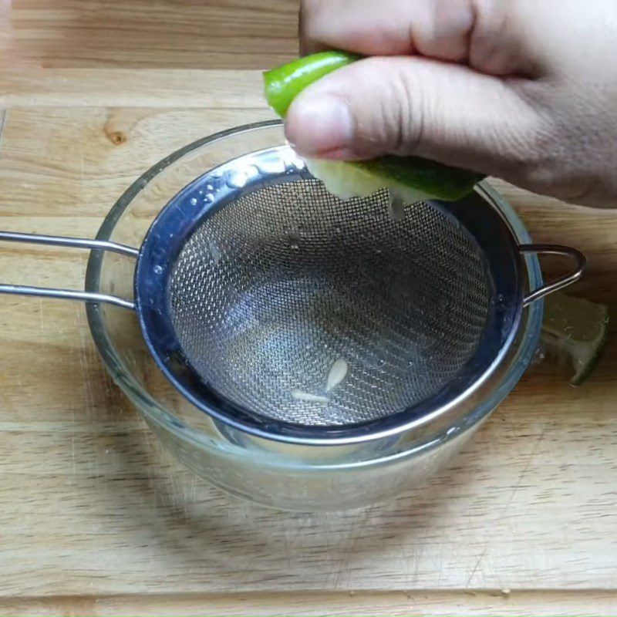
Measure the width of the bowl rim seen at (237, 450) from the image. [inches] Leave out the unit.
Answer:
4.6
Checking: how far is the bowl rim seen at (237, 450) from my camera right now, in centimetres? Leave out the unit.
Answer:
29.8
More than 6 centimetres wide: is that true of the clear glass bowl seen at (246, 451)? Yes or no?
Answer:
yes
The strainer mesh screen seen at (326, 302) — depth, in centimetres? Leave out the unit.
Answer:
38.3
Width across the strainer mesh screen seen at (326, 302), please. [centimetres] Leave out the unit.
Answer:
9.9
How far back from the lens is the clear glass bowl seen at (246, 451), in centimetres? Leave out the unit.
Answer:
29.8
